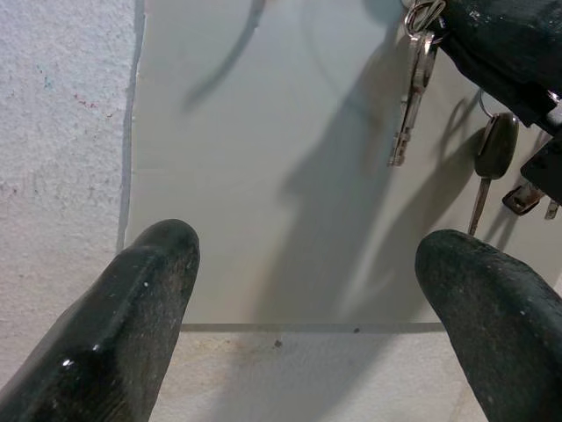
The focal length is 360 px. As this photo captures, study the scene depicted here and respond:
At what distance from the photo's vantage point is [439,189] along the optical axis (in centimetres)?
20.0

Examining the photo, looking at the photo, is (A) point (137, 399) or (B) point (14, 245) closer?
(A) point (137, 399)

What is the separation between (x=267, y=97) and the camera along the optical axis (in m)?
0.160

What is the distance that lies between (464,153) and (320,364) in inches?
6.09

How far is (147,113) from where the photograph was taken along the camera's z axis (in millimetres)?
152

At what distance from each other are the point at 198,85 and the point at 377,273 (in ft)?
0.467

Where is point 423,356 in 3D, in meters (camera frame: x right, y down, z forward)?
(0.097, 0.102, 0.249)

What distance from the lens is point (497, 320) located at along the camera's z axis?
0.069 meters

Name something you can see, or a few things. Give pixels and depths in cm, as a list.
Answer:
- silver key (411, 105): 15.9 cm

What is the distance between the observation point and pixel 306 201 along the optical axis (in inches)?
7.22

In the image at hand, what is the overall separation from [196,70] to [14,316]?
0.468 feet

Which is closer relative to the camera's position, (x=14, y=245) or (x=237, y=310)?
(x=14, y=245)

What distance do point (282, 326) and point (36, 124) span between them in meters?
0.159

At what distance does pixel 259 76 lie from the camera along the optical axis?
0.156 metres

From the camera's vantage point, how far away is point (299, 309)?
8.26 inches

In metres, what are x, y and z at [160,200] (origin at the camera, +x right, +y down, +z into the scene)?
(-0.058, -0.004, 0.166)

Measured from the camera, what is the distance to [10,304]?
0.546 feet

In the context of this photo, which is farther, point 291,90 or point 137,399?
point 291,90
